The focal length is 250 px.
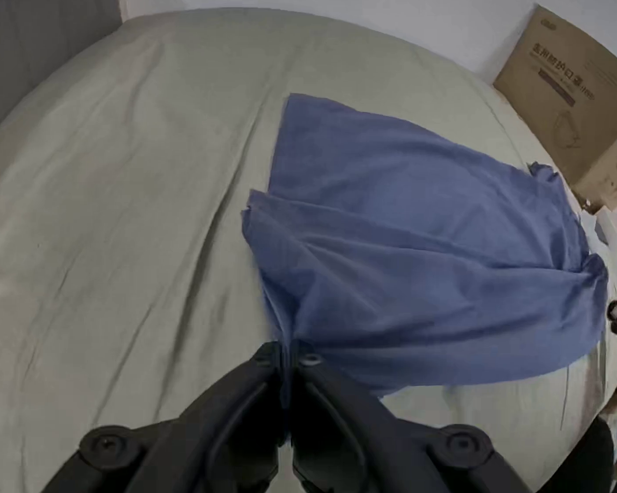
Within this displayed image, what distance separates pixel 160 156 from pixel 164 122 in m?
0.059

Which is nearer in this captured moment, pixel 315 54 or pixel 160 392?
pixel 160 392

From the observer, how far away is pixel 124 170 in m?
0.183

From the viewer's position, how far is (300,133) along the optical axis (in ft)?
0.807

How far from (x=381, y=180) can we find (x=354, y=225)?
67mm

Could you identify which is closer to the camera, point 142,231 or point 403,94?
point 142,231

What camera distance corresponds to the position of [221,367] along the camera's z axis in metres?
0.136

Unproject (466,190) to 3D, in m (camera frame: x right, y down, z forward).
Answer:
(0.191, -0.065, 0.261)

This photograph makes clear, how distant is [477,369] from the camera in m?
0.177

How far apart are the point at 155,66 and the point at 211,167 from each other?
0.931ft

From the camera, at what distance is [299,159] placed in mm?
227

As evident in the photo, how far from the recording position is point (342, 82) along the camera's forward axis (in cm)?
33.1

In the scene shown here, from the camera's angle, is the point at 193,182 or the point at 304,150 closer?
the point at 193,182

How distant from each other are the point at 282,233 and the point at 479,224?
0.220 meters

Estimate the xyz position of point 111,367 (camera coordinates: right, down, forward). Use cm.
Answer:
(-12.5, 8.1, 11.5)

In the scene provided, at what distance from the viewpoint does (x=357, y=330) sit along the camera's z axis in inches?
6.48

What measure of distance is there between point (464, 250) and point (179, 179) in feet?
0.889

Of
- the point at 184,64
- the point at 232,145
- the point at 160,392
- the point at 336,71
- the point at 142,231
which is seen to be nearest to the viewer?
the point at 160,392

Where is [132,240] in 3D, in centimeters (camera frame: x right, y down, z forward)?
(-13.1, -0.4, 15.7)

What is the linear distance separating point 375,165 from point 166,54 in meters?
0.412

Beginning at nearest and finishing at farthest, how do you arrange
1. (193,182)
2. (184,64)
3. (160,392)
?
(160,392)
(193,182)
(184,64)

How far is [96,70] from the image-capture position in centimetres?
26.9

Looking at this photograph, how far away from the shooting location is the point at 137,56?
300mm
